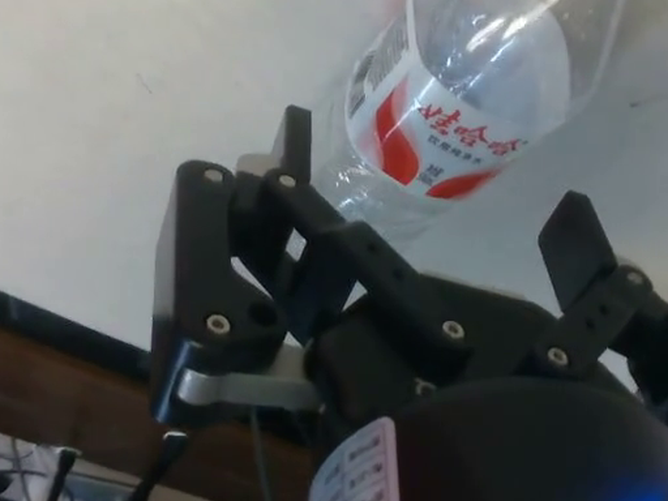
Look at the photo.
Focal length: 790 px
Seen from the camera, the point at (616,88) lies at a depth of 12.4 inches.
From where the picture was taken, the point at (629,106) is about 12.7 inches away.
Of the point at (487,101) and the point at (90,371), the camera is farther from the point at (90,371).
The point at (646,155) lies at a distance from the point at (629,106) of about 1.3 inches.
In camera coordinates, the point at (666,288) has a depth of 17.0 inches.
